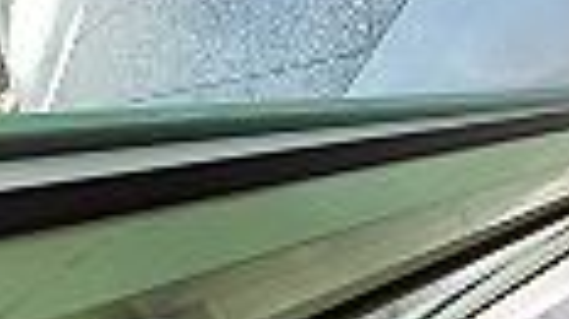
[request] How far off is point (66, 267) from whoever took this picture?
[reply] Approx. 0.14 m
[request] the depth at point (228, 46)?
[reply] Approx. 1.60 m
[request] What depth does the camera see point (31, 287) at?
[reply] Approx. 0.13 m
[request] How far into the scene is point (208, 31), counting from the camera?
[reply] Approx. 1.66 m
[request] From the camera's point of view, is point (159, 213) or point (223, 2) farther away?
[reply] Point (223, 2)
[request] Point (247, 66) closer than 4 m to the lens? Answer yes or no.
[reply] Yes
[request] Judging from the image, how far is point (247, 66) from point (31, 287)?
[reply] Approx. 1.45 m
